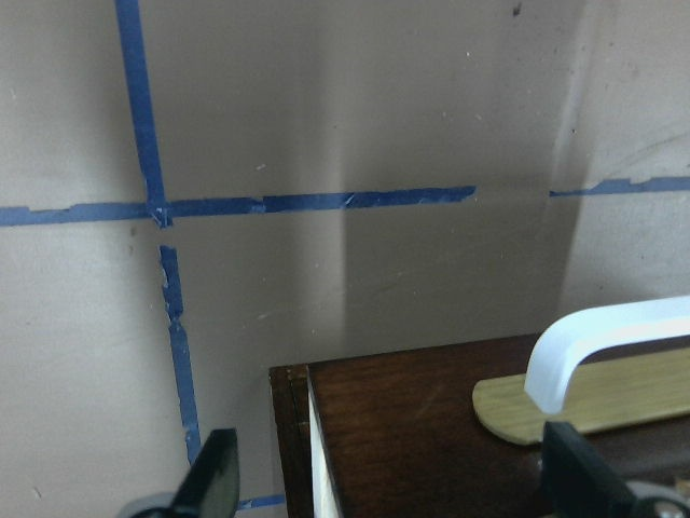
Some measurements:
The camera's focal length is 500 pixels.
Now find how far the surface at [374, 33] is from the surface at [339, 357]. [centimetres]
19.9 centimetres.
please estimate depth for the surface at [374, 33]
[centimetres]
25.6 centimetres.
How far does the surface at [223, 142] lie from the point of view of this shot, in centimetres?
26.2 centimetres.
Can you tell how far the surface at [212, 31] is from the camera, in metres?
0.239 metres.
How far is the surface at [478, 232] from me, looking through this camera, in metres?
0.320 metres.
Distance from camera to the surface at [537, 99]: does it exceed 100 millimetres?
Yes.
